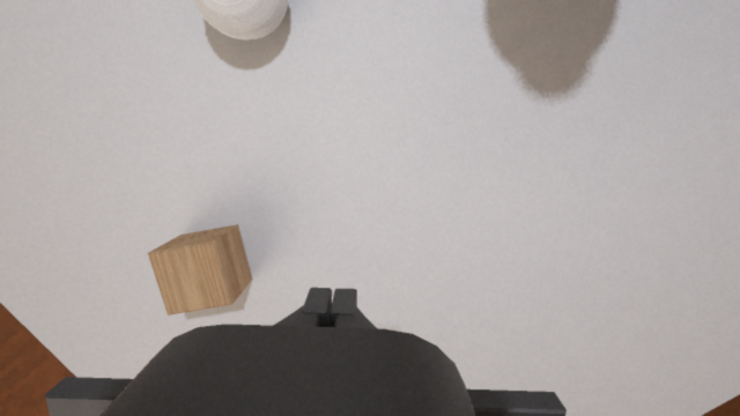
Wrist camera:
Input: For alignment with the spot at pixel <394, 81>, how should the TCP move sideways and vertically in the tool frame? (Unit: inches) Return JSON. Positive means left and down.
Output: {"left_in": -1.0, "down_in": -3.3}
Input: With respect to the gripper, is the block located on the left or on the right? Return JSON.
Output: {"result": "left"}
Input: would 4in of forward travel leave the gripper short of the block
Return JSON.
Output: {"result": false}
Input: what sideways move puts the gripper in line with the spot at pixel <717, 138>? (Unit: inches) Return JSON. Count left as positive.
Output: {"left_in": -8.1}
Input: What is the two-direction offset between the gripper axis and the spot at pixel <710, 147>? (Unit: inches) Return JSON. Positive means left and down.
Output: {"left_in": -7.9, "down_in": -2.0}
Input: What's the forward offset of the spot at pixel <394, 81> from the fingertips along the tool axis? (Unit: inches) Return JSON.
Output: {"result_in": 3.5}
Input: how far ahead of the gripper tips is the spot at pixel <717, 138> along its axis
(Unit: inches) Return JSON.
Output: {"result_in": 3.5}
